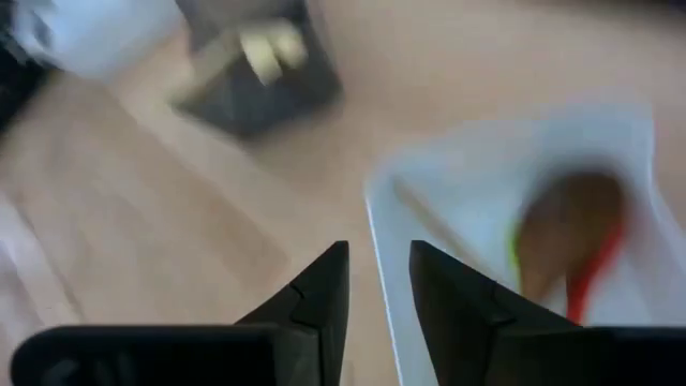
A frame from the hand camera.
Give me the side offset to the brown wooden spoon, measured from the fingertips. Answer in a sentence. In the left-right direction, the brown wooden spoon is displaced from the claw by 0.125 meters to the right.
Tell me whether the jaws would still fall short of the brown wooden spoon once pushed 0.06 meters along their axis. Yes.
